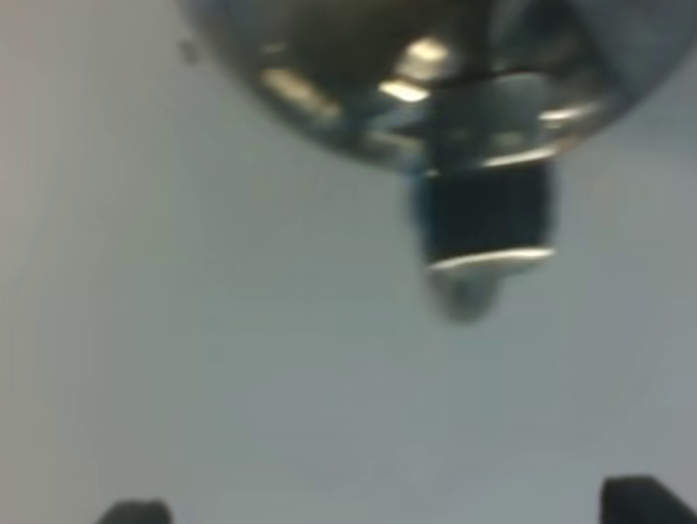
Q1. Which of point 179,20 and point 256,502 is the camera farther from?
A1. Point 256,502

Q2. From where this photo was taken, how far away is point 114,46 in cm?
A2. 23.6 centimeters

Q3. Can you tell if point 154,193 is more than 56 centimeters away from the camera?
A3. No

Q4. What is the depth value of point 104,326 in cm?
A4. 25.6 centimeters

